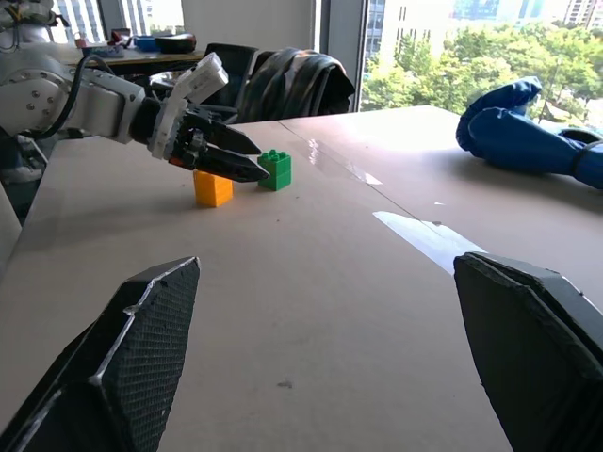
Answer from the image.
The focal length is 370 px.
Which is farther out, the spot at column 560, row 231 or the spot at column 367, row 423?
The spot at column 560, row 231.

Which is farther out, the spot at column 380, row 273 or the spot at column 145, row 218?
The spot at column 145, row 218.

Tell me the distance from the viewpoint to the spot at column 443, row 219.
405 mm.

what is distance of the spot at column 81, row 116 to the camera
359 mm.

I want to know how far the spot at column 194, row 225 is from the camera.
390 mm.

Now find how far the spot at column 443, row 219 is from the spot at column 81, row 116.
381 mm.

